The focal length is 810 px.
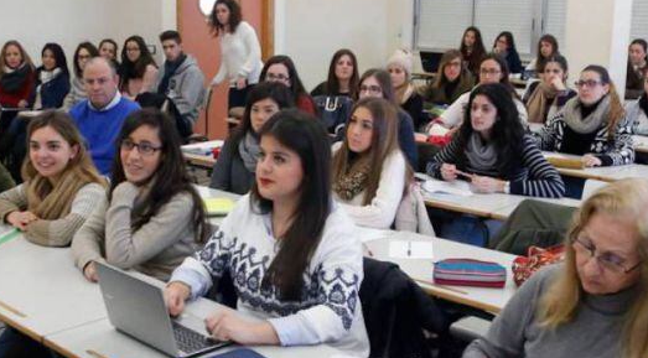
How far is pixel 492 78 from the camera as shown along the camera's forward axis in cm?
624

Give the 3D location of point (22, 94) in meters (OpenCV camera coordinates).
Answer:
(-2.77, -0.78, 7.19)

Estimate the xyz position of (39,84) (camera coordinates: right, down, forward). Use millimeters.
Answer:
(-2689, -888, 7377)

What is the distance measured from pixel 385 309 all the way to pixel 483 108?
2.13m

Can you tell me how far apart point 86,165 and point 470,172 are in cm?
219

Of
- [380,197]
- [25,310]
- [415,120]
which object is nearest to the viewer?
[25,310]

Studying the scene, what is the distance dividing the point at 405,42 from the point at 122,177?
9288 millimetres

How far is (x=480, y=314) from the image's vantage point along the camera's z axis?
3.09 metres

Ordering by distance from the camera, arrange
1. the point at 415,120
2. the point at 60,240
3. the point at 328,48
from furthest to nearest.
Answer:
the point at 328,48 > the point at 415,120 > the point at 60,240

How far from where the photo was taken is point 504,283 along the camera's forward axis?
117 inches

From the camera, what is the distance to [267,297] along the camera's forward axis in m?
2.42

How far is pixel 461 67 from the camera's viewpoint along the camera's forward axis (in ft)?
25.0

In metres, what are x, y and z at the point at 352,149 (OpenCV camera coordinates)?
(0.13, -0.14, 3.89)

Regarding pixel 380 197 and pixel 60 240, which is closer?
pixel 60 240

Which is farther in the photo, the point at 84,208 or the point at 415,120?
the point at 415,120

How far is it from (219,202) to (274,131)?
1619 millimetres

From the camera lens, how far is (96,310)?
8.31 feet

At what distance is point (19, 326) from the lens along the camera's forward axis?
93.8 inches

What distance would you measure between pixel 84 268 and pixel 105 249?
0.10 m

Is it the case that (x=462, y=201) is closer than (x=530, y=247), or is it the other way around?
(x=530, y=247)

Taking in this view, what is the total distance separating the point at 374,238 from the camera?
3502mm

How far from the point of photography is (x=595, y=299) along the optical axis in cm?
202

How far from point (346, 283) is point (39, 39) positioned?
6255mm
